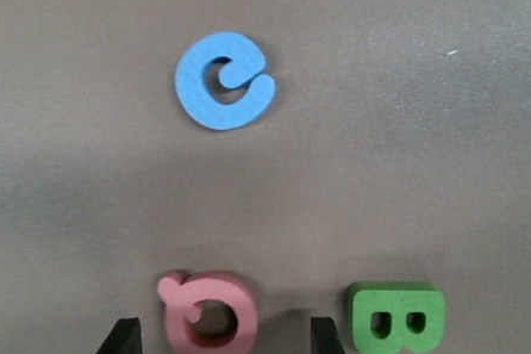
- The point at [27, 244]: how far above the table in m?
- 0.000 m.
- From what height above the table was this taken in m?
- 0.161 m.
